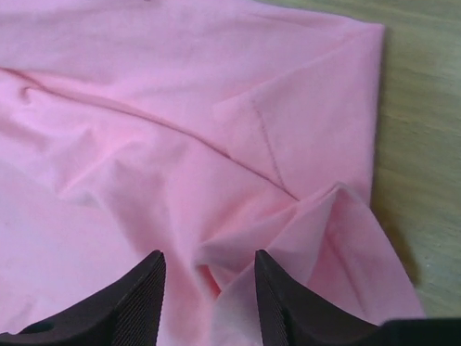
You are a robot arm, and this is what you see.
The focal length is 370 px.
By how much, and which way, is the pink cloth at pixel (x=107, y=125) off to the side of the gripper, in mm? Use signs: + is right.
Answer:
-61
How far forward, along the gripper's axis, is the pink cloth from the tips of the jaws, in mm?
Answer:
95
